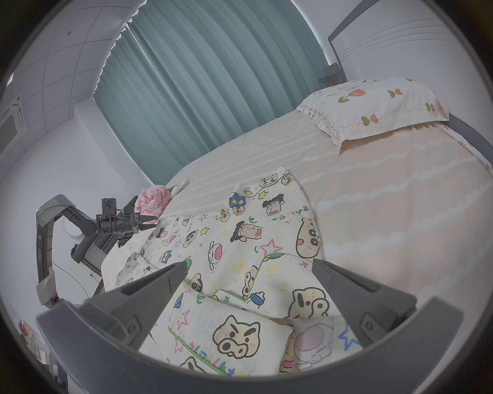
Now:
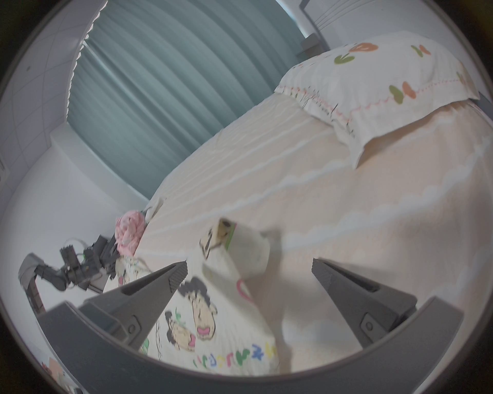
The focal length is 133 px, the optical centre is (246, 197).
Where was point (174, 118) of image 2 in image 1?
[202, 116]
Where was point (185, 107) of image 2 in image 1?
[214, 108]
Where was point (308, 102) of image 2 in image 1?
[320, 122]
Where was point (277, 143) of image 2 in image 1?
[298, 144]
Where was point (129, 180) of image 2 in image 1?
[144, 166]
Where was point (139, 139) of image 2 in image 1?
[164, 128]
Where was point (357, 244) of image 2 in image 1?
[336, 177]
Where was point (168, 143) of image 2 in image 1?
[191, 138]
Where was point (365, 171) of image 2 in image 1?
[343, 155]
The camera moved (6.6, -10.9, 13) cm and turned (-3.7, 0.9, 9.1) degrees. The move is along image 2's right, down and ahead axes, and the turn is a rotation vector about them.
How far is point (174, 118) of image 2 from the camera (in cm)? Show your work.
Same point in image 1: (202, 116)
Lens distortion: too large to triangulate
Depth ≈ 117.0 cm
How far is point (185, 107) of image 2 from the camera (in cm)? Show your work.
Same point in image 1: (214, 108)
Lens distortion: too large to triangulate
Depth ≈ 109.3 cm
